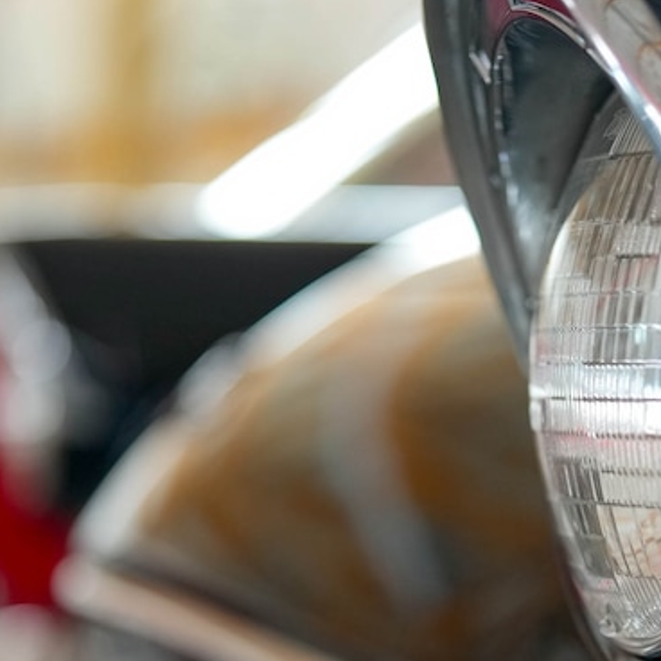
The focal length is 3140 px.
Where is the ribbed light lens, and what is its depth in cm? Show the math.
Pixel: (636, 396)
Edges: (616, 97), (654, 647)
Size in the image = √((654 − 616)² + (647 − 97)²) = 551 px
True size ≈ 17.0 cm
Depth = focal length × true size ÷ size in the image = 3140 × 17.0 ÷ 551 = 96.9 cm
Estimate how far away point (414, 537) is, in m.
1.349
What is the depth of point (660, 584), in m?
0.961
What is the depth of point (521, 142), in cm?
103.1
